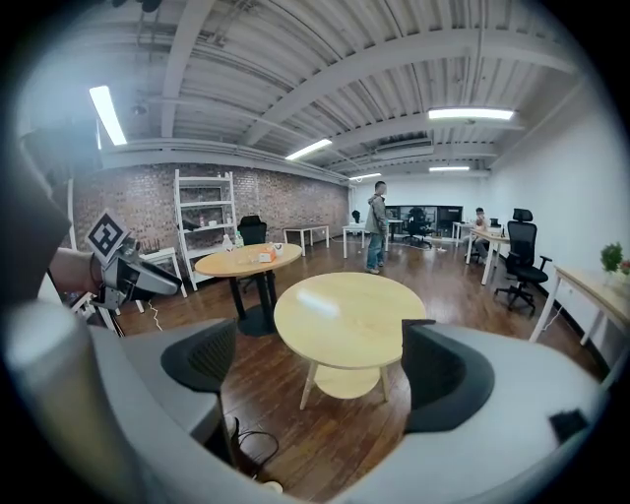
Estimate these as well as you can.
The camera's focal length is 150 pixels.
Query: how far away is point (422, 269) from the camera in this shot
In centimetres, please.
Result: 247.0 centimetres
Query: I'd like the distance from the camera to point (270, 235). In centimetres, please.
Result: 393.4 centimetres
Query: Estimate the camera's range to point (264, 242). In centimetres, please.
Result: 247.8 centimetres
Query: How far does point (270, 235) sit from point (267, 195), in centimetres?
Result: 107.9 centimetres
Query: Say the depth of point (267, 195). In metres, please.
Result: 3.706 metres
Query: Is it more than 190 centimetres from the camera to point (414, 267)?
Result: yes
